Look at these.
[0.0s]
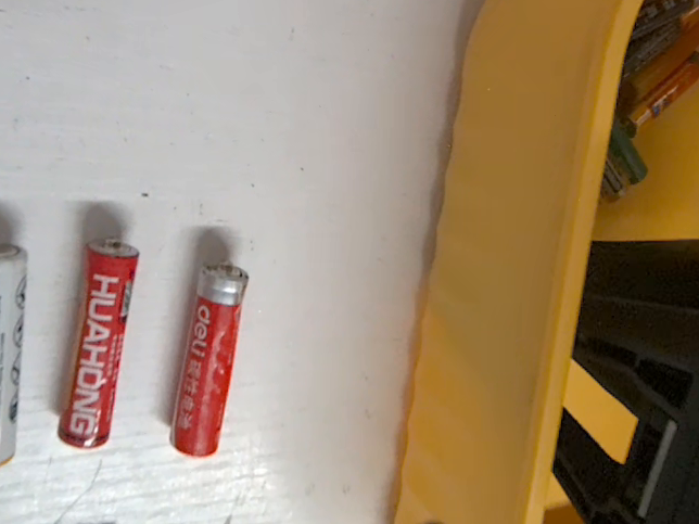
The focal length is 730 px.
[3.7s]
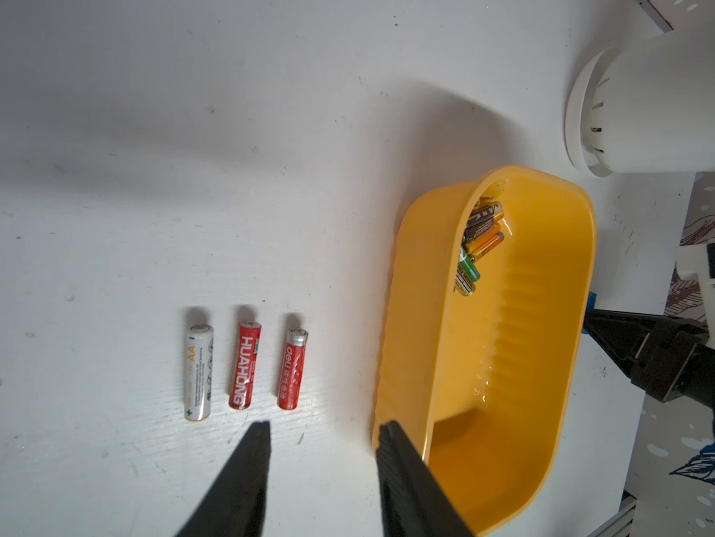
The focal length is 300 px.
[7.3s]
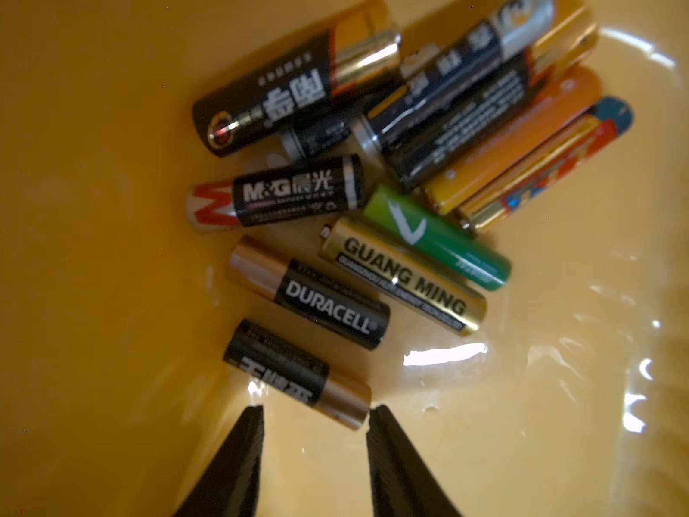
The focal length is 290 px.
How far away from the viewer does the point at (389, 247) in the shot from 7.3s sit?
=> 7.8 cm.
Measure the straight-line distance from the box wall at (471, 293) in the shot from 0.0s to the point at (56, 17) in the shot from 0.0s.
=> 12.8 cm.
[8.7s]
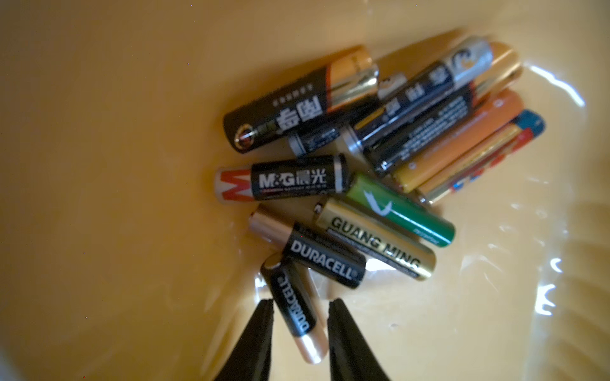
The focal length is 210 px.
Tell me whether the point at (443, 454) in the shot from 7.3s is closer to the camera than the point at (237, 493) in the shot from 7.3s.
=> No.
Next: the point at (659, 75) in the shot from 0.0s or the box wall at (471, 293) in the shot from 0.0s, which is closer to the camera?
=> The box wall at (471, 293) in the shot from 0.0s.
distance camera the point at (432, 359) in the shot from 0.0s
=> 22.7 cm.
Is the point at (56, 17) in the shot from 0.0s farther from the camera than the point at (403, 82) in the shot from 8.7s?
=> Yes.
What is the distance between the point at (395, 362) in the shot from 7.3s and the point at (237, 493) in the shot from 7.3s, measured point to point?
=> 5.7 cm.
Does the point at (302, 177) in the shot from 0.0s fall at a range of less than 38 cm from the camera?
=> Yes.
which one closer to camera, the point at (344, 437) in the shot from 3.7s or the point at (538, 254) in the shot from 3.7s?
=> The point at (344, 437) in the shot from 3.7s.
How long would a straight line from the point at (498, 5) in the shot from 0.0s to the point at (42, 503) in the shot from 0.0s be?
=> 17.7 cm.
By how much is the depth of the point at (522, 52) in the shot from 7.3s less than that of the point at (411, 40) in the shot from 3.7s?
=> 14.7 cm.
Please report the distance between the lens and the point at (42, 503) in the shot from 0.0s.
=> 19.5 cm.
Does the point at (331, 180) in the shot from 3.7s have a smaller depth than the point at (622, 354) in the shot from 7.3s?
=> No.
